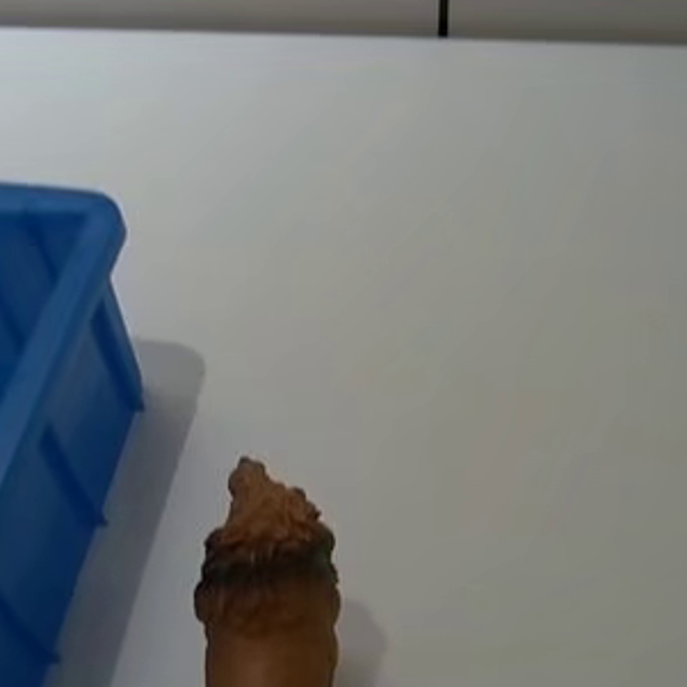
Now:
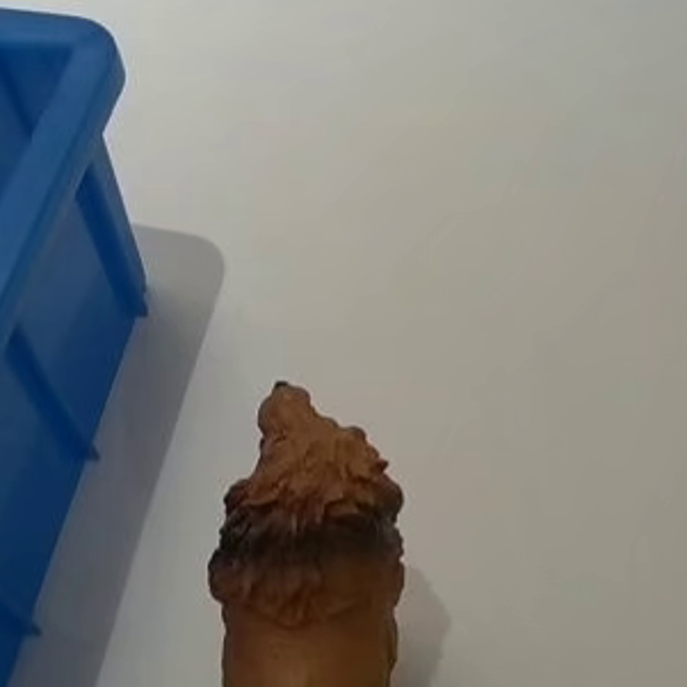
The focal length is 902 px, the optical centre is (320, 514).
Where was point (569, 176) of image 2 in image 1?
[481, 291]
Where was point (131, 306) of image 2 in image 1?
[131, 404]
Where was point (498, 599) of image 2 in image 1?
[424, 624]
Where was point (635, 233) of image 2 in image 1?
[533, 335]
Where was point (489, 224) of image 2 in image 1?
[417, 331]
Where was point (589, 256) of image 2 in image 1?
[497, 354]
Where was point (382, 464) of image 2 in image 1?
[316, 513]
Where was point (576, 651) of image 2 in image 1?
[484, 662]
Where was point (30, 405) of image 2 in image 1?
[55, 481]
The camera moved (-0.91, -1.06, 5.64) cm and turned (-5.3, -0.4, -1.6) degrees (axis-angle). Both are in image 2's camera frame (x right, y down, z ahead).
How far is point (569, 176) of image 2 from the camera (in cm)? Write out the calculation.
Match in image 1: (481, 291)
Lens distortion: small
Corrected for the turn = (481, 291) rotated by (5.3, 0.4, 1.6) degrees = (500, 205)
Shift in x = 500 - 569 = -69 px
Pixels from centre = 500 - 320 = 180 px
Depth = (focal length · move right - pixels from centre · move ahead) / shift = (902 · (-0.91) - 180 · 5.64) / (-69) = (-820.82 - 1015.2) / (-69) = -1836.02 / (-69) = 26.6 cm
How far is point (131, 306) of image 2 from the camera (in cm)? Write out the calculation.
Match in image 1: (131, 404)
Lens distortion: small
Corrected for the turn = (131, 404) rotated by (5.3, 0.4, 1.6) degrees = (139, 313)
Shift in x = 139 - 131 = 8 px, too small to triangulate
Depth ≈ 24.3 cm
